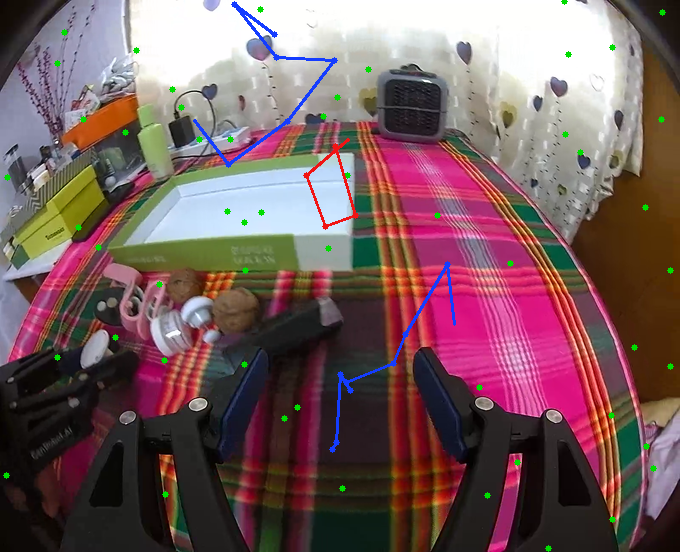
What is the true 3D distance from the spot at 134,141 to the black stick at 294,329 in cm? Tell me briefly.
Looks like 72.8 cm.
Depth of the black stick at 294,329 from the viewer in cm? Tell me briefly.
Maybe 13.8 cm.
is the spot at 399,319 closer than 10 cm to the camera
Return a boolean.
False
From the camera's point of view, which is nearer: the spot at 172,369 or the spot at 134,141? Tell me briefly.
The spot at 172,369, it seems.
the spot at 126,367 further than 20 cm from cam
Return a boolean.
False
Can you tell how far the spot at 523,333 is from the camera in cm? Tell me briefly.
14.4 cm, roughly.
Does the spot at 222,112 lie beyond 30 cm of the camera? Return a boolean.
True
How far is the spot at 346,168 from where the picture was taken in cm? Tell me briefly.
About 26.9 cm.
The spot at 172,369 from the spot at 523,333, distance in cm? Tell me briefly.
Approximately 23.8 cm.
